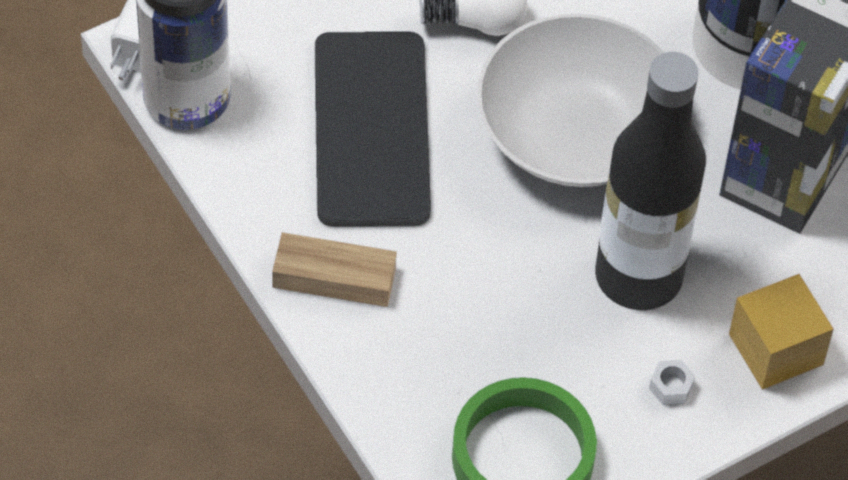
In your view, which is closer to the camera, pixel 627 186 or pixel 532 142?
pixel 627 186

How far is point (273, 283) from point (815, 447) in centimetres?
102.6

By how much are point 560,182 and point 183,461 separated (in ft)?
3.085

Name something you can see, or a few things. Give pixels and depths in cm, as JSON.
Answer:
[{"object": "bowl", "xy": [565, 94], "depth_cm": 216.5}, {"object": "bottle", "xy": [653, 192], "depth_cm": 195.9}]

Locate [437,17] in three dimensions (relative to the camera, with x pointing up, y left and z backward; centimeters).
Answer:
(15.5, -0.9, -217.4)

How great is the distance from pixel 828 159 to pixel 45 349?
1.128m

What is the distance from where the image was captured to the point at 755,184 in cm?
209.5

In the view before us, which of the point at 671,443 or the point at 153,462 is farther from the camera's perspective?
the point at 153,462

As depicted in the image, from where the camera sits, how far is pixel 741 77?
2.165 meters

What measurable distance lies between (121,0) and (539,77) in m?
1.138

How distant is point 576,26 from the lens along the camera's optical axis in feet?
7.079

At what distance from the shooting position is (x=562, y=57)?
2166 mm

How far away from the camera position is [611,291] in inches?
81.57

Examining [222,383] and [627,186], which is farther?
[222,383]

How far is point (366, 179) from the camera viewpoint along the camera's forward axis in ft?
6.943

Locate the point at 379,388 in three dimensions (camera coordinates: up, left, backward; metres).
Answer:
(-0.097, 0.029, -2.038)

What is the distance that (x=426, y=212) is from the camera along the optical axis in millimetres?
2103

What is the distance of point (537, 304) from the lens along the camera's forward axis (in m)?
2.077
